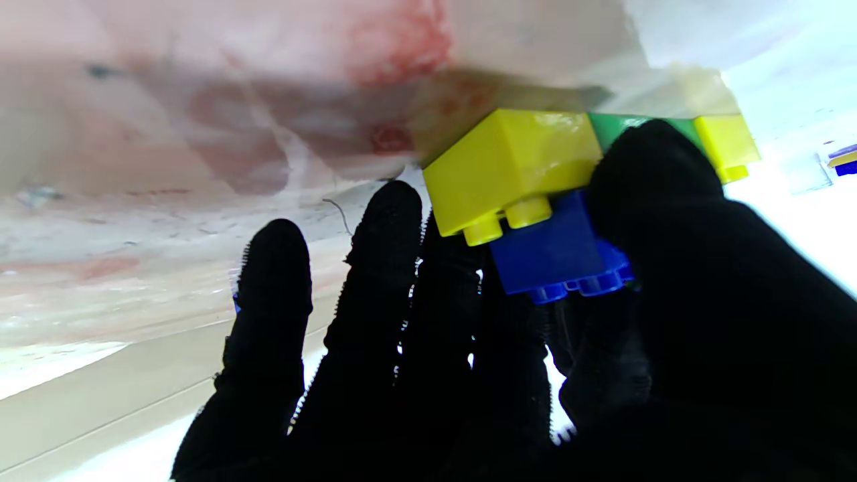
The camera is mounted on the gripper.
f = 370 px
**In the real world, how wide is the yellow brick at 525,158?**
about 25 mm

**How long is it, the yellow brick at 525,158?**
about 42 mm

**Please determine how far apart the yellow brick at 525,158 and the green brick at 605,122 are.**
about 34 mm

